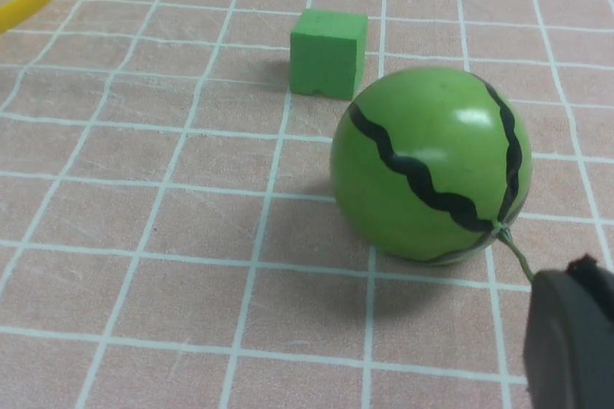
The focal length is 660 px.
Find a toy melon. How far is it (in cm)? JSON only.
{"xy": [431, 163], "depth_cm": 22.3}
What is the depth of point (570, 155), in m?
0.323
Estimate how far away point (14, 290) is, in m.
0.263
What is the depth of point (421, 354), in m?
0.242
